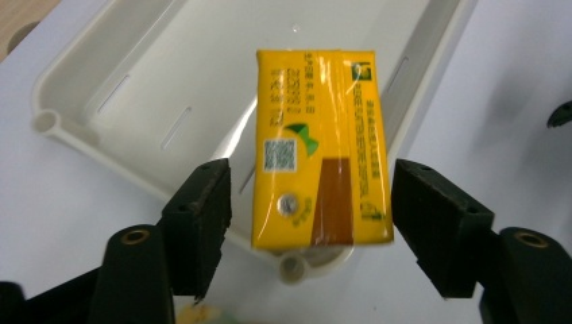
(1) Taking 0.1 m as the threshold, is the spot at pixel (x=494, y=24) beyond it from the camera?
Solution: Yep.
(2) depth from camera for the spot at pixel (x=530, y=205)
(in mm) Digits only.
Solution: 194
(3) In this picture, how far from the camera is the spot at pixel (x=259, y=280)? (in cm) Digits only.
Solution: 17.9
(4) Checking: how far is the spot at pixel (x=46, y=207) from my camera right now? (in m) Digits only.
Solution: 0.189
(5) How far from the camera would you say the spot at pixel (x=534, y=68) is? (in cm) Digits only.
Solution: 22.3
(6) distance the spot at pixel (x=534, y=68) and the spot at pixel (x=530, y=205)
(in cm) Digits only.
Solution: 10.9
